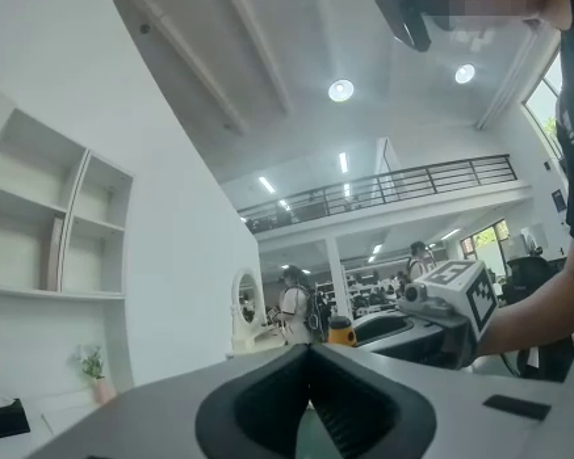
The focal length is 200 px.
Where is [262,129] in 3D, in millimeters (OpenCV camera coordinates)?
(-771, -3029, 5713)

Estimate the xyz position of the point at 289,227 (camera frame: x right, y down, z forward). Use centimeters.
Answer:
(6.9, -5.7, 532.8)

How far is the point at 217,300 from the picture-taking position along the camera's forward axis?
196.0 cm

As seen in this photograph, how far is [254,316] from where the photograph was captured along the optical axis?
2.59 m

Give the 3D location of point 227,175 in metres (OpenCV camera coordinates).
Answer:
(-1.989, -1.846, 6.547)

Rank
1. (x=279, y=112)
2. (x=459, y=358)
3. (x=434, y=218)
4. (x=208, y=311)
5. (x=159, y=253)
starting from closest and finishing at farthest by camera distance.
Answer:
(x=459, y=358), (x=159, y=253), (x=208, y=311), (x=434, y=218), (x=279, y=112)

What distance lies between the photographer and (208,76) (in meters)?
4.40

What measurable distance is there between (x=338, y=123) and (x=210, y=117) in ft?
12.27

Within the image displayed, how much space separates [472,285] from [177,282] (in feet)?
5.82

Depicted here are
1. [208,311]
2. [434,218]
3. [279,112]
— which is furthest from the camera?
[279,112]

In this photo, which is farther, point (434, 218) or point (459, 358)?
point (434, 218)

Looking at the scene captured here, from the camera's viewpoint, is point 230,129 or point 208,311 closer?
point 208,311

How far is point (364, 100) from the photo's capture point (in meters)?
4.84

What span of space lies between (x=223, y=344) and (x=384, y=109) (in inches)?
259.16

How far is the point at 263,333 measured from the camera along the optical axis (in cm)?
237.0

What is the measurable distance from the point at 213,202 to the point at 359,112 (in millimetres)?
5047

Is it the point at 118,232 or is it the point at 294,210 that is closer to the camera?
the point at 118,232

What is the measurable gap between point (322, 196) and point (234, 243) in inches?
143.67

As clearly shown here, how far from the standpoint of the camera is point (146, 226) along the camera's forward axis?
1.32 meters

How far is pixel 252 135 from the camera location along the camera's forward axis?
5.85 m

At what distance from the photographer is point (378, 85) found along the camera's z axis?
4479 mm

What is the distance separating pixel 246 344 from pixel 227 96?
19.695 ft

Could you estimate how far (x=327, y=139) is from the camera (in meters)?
5.70
